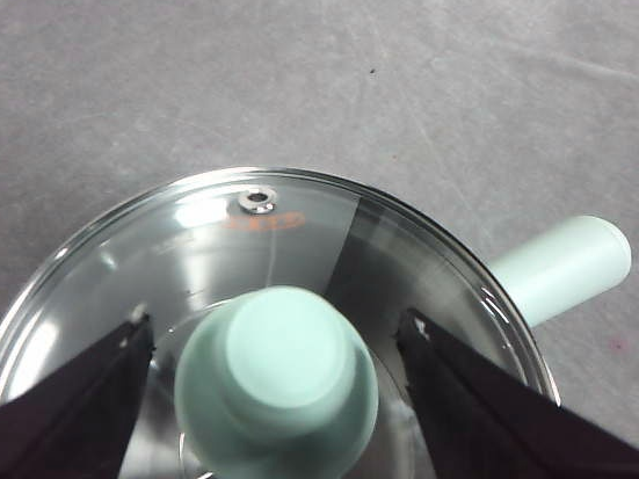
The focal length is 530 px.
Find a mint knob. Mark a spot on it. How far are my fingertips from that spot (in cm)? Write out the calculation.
Where the fingertips would meet: at (280, 327), depth: about 12.3 cm
Mint knob: at (277, 377), depth: about 10.8 cm
Ahead = object depth - fingertip depth = 10.8 - 12.3 = -1.5 cm
Right of the fingertips: about -0.1 cm
Down from the fingertips: about 0.6 cm
Distance = sqrt(ahead^2 + right^2 + down^2) = sqrt((-1.5)^2 + (-0.1)^2 + 0.6^2) = 1.6 cm
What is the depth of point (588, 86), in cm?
44.5
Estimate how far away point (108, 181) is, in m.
0.355
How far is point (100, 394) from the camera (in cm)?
9.4
